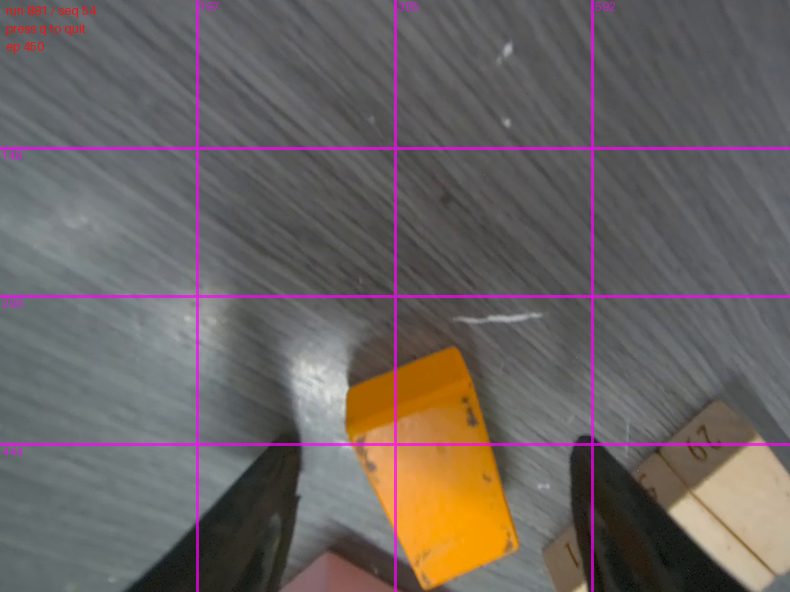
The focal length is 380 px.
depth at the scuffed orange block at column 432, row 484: 8.9 cm
